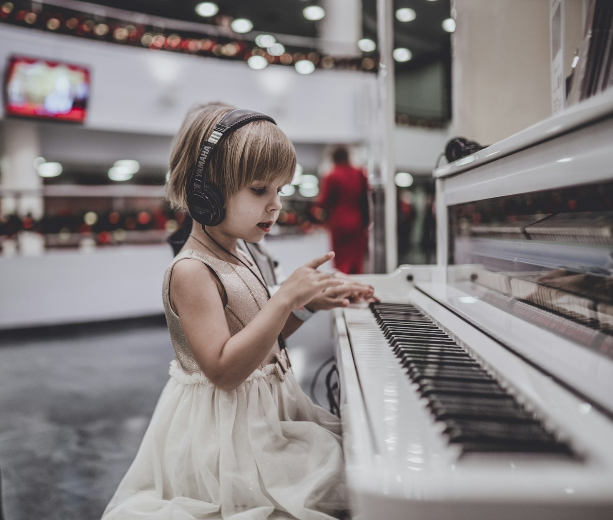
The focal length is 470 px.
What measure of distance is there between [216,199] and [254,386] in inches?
18.2

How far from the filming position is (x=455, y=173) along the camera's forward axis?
1.66m

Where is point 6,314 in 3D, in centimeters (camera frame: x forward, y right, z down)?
(553, -349, 63)

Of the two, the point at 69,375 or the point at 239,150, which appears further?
the point at 69,375

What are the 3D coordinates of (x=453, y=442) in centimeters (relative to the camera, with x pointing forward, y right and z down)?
(64, 20, 24)

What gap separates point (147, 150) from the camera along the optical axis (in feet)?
30.2

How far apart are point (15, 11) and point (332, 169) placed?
4.85m

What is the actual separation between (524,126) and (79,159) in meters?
8.40

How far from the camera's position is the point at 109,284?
6.17m

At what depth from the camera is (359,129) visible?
9.47 m

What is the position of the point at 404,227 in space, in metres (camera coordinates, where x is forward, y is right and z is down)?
(9.59, 1.99, -0.65)

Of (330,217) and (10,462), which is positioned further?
(330,217)

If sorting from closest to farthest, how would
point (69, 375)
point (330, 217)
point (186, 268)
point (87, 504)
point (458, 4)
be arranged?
point (186, 268) < point (87, 504) < point (458, 4) < point (69, 375) < point (330, 217)

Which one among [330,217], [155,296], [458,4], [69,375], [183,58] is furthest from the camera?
[183,58]

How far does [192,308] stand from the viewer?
1057mm

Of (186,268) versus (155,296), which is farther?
(155,296)

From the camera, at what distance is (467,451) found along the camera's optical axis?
61 cm

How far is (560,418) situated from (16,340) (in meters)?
6.10

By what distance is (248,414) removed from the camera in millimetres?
1117

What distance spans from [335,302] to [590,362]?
0.85 meters

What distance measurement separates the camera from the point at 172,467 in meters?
1.11

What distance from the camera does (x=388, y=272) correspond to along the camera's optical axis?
114 inches

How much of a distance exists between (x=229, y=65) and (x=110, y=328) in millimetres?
4933
